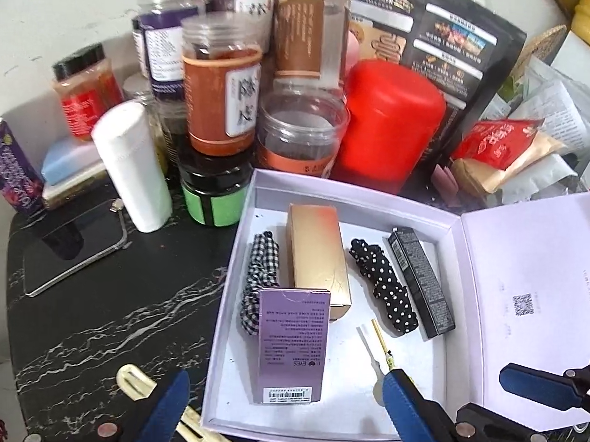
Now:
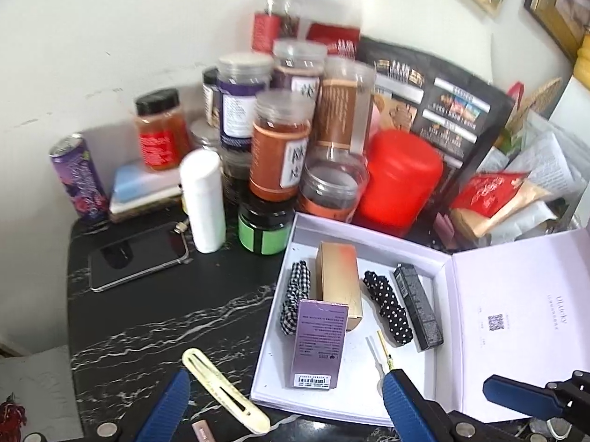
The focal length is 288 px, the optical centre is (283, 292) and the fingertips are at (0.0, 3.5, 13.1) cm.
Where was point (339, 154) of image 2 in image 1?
[307, 86]
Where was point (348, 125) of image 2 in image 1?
[315, 46]
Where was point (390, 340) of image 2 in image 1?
[389, 329]
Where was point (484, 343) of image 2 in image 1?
[511, 332]
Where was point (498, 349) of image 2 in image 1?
[529, 340]
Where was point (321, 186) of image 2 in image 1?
[284, 130]
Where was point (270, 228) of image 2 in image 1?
[221, 192]
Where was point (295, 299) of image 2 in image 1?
[257, 284]
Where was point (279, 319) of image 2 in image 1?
[239, 312]
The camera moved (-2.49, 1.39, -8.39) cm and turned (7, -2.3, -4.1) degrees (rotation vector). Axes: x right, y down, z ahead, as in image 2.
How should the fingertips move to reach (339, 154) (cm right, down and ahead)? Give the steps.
In image 1: (307, 86)
Lens distortion: too large to triangulate
Estimated depth ≈ 28.0 cm
Right of the camera ≈ 6.1 cm
Down from the camera ≈ -14.8 cm
From the fingertips = (right, down, depth) − fingertips = (6.1, -14.8, 28.0) − (0.0, 3.5, 13.1) = (6.1, -18.3, 14.9) cm
Is that point where the fingertips would close? no
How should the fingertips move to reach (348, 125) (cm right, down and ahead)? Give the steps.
In image 1: (315, 46)
Lens distortion: too large to triangulate
Estimated depth ≈ 25.7 cm
Right of the camera ≈ 6.7 cm
Down from the camera ≈ -17.3 cm
From the fingertips = (right, down, depth) − fingertips = (6.7, -17.3, 25.7) − (0.0, 3.5, 13.1) = (6.7, -20.8, 12.6) cm
Is that point where the fingertips would close? no
